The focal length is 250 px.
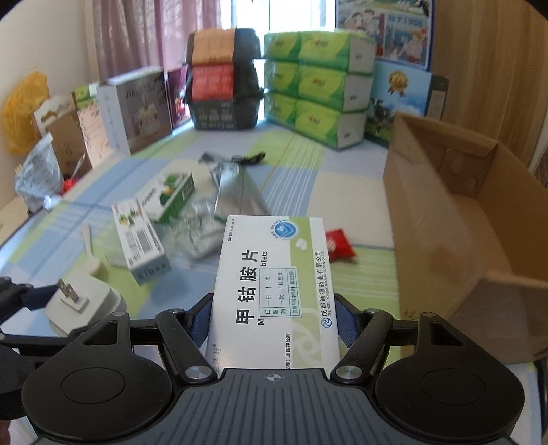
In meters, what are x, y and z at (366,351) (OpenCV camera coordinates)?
(0.027, 0.034, 0.067)

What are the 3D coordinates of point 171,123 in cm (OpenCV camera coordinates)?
(-26.9, -30.0, 59.2)

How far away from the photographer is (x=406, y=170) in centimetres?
27.1

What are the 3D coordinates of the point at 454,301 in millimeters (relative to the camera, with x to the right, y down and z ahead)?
(113, 40, 127)

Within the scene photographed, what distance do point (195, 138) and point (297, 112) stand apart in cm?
24.9

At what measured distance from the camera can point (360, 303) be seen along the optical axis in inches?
9.73

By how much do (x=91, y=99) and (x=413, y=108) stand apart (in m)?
1.494

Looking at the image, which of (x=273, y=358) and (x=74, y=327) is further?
(x=74, y=327)

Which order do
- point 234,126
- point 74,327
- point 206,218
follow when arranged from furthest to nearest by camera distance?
1. point 234,126
2. point 206,218
3. point 74,327

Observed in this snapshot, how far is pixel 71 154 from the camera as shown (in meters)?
0.899

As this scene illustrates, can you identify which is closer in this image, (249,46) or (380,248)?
(380,248)

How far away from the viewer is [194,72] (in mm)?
492

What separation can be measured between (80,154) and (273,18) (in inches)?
53.62

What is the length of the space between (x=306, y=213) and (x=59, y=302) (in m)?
0.312

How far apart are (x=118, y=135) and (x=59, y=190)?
70.2cm

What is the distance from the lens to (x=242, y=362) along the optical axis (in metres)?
0.108

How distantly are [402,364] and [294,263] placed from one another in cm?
9.2

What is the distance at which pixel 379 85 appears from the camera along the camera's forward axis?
454 mm

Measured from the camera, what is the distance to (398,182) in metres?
0.304

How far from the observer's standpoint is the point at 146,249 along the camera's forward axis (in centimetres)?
22.2

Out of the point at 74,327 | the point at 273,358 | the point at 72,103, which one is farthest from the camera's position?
the point at 72,103

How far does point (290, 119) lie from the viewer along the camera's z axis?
568 millimetres

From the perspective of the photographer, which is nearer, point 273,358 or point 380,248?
point 273,358
